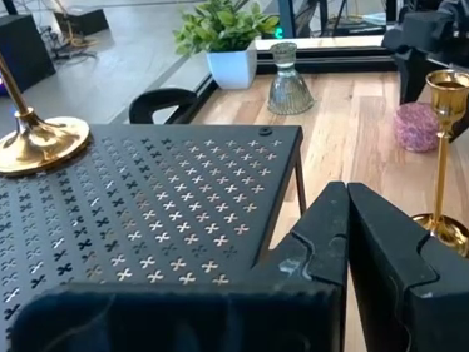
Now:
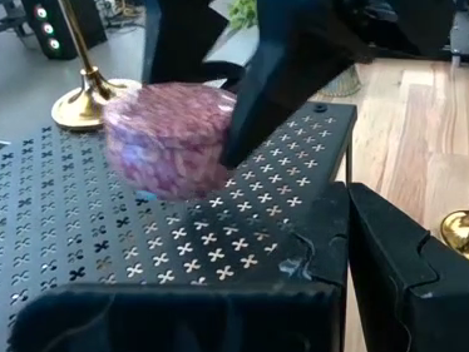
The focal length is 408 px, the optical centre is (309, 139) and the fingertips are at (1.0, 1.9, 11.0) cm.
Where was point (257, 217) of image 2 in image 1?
[205, 249]
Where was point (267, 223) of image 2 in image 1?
[215, 254]
